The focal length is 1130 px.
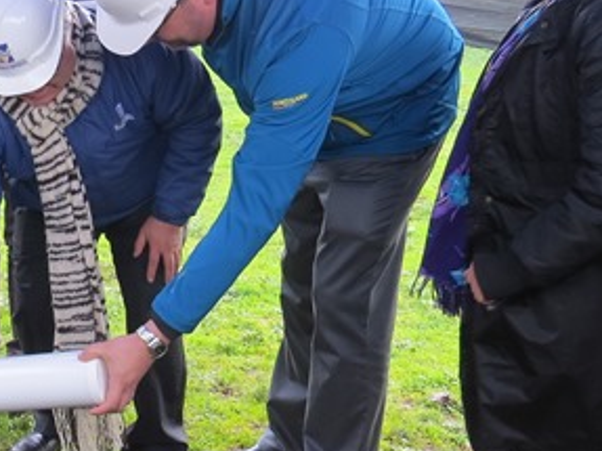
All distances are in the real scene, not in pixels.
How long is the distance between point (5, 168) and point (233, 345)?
2089mm

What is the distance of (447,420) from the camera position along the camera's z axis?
15.0 feet

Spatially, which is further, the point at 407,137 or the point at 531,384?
the point at 407,137

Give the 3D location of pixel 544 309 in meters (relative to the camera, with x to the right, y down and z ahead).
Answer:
(0.55, 0.19, 2.65)

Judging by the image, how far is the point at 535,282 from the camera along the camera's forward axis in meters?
2.60

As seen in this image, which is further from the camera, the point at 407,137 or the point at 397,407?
the point at 397,407

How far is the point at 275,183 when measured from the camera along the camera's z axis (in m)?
2.82

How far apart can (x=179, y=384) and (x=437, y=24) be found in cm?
143

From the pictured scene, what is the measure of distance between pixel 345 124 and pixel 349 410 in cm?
85

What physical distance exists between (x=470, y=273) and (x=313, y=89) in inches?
22.8

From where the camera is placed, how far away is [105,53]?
323 cm

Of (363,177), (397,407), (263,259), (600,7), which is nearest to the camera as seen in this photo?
(600,7)

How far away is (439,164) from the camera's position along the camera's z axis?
334 inches

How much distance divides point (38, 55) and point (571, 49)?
4.43 ft

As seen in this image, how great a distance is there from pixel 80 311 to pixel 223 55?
1.05 metres

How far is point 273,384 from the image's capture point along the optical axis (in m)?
3.97

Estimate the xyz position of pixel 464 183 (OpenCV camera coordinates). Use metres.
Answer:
(0.39, -0.10, 2.83)

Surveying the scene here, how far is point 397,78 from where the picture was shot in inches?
126

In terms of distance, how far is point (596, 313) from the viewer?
2638 mm

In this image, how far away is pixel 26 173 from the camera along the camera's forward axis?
3389mm

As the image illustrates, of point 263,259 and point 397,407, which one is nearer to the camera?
point 397,407

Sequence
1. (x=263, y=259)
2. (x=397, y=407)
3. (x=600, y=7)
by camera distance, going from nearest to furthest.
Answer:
(x=600, y=7), (x=397, y=407), (x=263, y=259)

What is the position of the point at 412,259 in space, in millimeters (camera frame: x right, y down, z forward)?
(620, 192, 6531)
